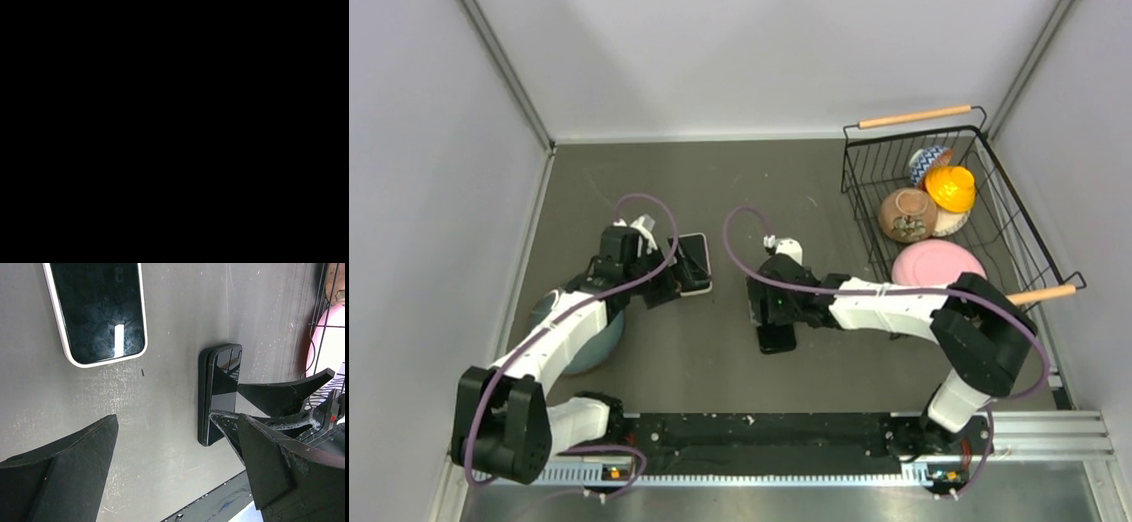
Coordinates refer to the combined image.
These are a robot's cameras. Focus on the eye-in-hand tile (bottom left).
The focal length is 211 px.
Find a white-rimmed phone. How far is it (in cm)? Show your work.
Location: (99, 311)
Opposite edges: (55, 316), (145, 308)
Span in pixels = √((145 − 55)² + (316 − 308)²) = 90 px
True span ≈ 7.6 cm
Distance from the camera = focal length × true span / span in pixels = 211 × 7.6 / 90 = 17.8 cm
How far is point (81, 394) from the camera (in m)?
0.193
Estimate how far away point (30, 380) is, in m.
0.165
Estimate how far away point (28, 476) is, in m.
0.062
